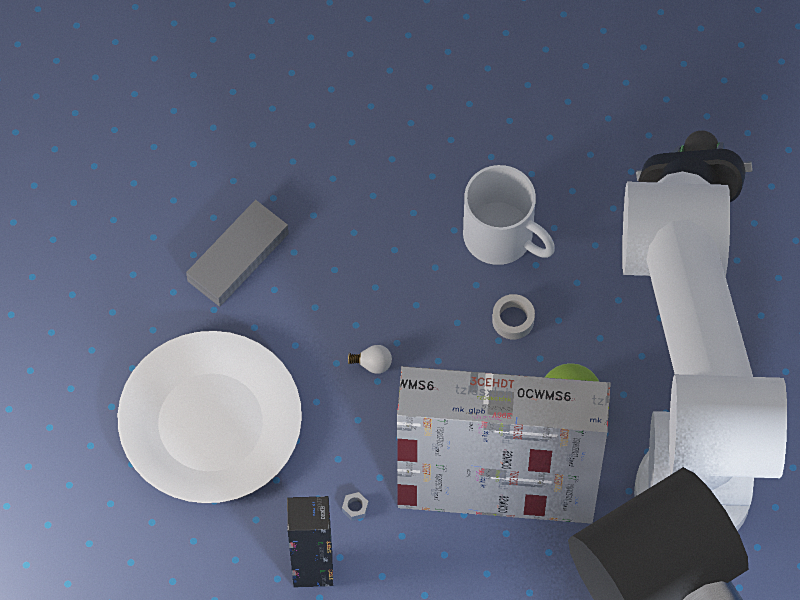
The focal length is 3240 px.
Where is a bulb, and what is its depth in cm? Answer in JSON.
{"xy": [373, 359], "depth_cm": 359.2}
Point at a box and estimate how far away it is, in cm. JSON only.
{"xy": [500, 444], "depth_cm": 334.4}
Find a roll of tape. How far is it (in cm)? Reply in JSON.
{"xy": [517, 303], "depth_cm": 363.7}
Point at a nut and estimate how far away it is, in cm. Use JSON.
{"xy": [352, 499], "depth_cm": 355.1}
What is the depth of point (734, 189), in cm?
349.0
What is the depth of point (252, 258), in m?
3.644
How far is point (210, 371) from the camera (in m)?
3.614
